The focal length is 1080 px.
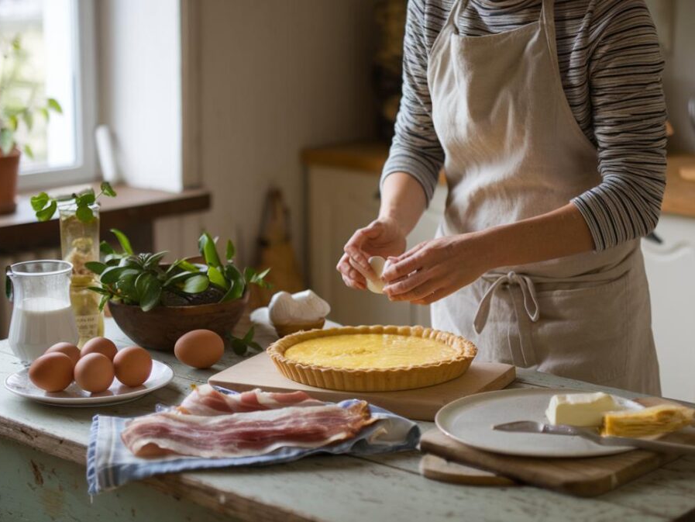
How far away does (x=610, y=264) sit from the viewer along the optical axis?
1.71 meters

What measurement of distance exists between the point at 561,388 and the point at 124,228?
164 centimetres

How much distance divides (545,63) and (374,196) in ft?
4.54

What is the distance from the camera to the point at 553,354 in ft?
5.57

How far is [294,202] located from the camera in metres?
3.15

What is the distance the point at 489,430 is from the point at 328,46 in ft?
6.96

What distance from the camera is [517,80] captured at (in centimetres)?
165

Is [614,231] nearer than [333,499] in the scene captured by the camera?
No

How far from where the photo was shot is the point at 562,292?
169 centimetres

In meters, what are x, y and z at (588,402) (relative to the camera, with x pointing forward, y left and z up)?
(1.18, -0.27, -0.16)

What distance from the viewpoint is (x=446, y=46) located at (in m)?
1.74

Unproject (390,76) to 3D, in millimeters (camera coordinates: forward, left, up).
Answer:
(3128, -126, 534)

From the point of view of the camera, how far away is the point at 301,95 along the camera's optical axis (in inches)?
122

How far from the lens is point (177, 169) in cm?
280

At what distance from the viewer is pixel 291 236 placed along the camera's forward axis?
3.15 metres

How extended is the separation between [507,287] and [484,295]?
1.7 inches

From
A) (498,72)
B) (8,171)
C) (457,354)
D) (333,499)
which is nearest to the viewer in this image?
(333,499)

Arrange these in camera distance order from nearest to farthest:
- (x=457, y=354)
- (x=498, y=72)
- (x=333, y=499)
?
(x=333, y=499) → (x=457, y=354) → (x=498, y=72)

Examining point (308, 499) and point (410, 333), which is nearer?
point (308, 499)

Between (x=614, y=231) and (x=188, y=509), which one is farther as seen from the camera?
(x=614, y=231)

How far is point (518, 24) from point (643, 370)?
59 cm

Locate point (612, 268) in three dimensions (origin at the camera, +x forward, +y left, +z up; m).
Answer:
(1.71, -0.42, -0.01)

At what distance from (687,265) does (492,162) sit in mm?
909
